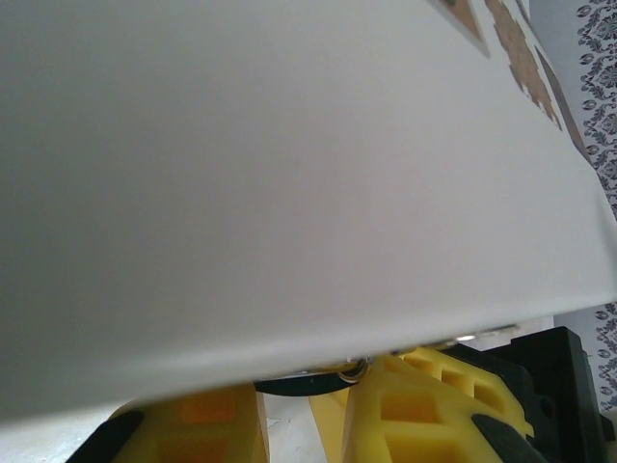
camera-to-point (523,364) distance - 0.149 meters.
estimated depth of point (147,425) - 0.060 meters.
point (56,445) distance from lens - 0.126 meters.
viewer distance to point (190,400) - 0.069 meters.
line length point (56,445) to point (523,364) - 0.173 meters.
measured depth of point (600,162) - 0.506 meters.
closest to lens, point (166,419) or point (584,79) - Point (166,419).
